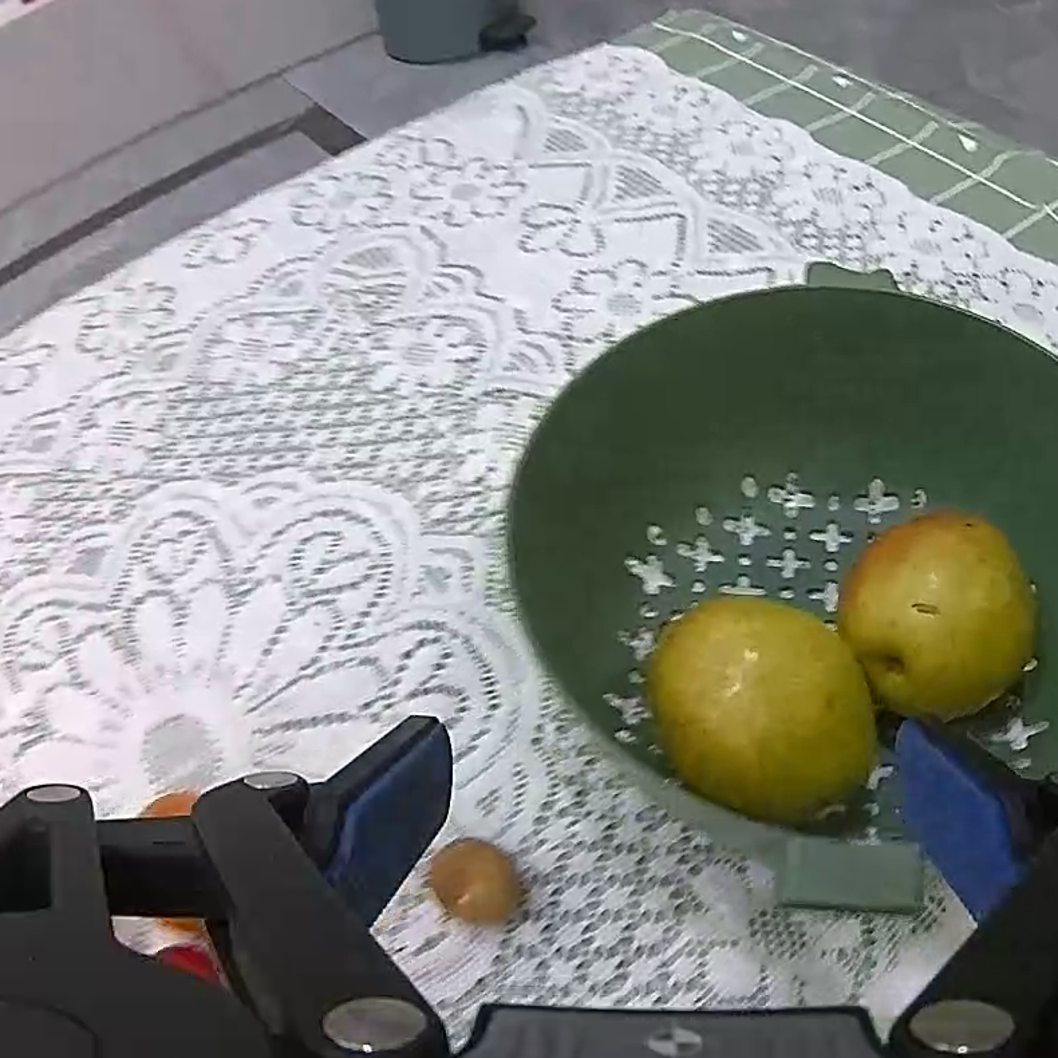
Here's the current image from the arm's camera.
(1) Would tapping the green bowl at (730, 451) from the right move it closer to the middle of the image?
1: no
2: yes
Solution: 2
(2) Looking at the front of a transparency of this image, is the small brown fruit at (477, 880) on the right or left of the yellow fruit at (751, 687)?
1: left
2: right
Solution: 1
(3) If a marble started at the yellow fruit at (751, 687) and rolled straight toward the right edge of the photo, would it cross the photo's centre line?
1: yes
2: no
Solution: 2
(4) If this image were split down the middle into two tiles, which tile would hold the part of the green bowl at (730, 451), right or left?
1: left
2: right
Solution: 2
